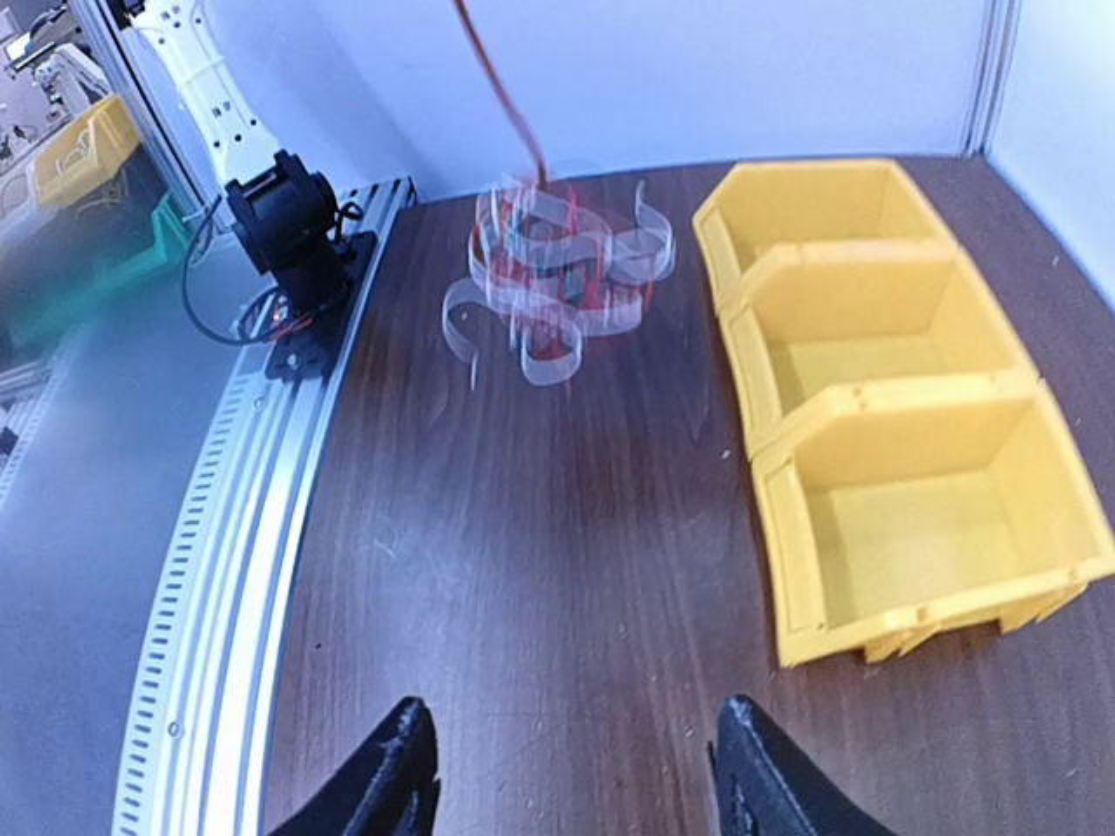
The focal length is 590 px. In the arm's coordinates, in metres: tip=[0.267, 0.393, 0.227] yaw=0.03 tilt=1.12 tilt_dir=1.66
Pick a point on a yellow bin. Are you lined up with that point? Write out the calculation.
Yellow bin: pixel (931, 505)
Where the gripper would land, going straight down: (629, 793)
Offset right in the picture ≈ 0.198 m
Offset up in the picture ≈ 0.139 m
Picture right, in the arm's axes = (cos(yaw), sin(yaw)) = (cos(0.03), sin(0.03)) = (1.000, 0.030)
Picture up, in the arm's axes = (-sin(yaw), cos(yaw)) = (-0.030, 1.000)
Move = offset right * picture right + offset up * picture up = 0.198 * (1.000, 0.030) + 0.139 * (-0.030, 1.000) = (0.194, 0.145) m
New position = tip + move = (0.267, 0.393) + (0.194, 0.145) = (0.461, 0.538) m
Length of the move = sqrt(0.194^2 + 0.145^2) = 0.242 m
Lined up (within 0.02 m)? 0.242 >= 0.02, so no
